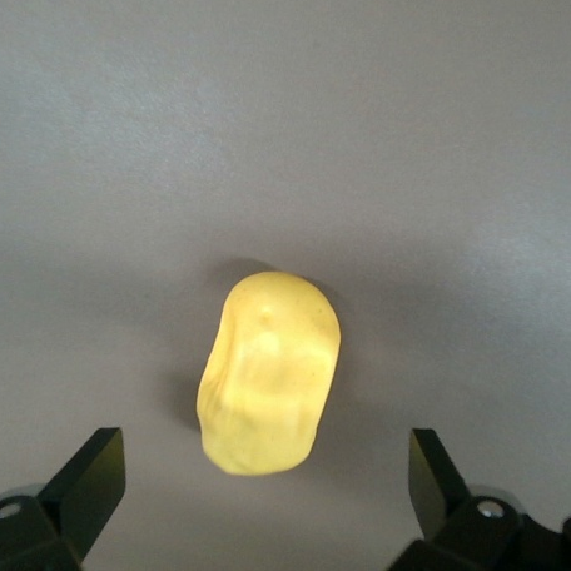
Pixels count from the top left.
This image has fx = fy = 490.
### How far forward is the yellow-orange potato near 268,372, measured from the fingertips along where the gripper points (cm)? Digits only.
1.3

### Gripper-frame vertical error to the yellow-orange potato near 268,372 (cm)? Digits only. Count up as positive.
2.7

